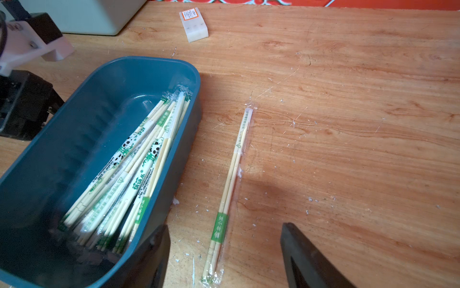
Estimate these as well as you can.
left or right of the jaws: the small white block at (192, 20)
left

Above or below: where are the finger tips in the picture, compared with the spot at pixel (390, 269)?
In the picture, the finger tips are above the spot at pixel (390, 269).

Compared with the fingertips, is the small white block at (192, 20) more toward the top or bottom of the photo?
The small white block at (192, 20) is nearer the top of the photo than the fingertips.

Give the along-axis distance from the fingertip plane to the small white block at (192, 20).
Roughly 382 millimeters ahead of the tips.

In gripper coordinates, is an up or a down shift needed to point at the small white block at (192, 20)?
It's up in the gripper's frame.

